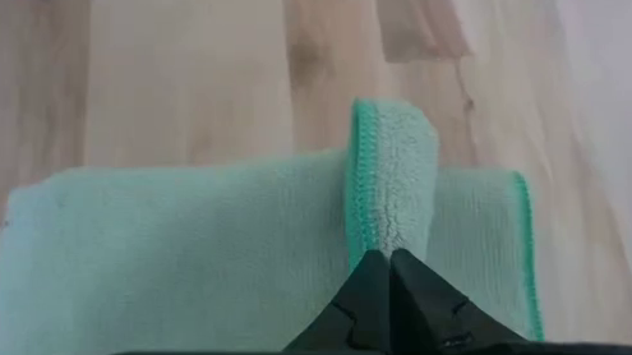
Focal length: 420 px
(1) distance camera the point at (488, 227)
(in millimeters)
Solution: 160
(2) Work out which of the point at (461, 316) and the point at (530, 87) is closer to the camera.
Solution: point at (461, 316)
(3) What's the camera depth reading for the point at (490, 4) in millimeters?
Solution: 191
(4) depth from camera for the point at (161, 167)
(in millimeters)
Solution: 170
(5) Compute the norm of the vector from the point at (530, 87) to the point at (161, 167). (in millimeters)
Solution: 161
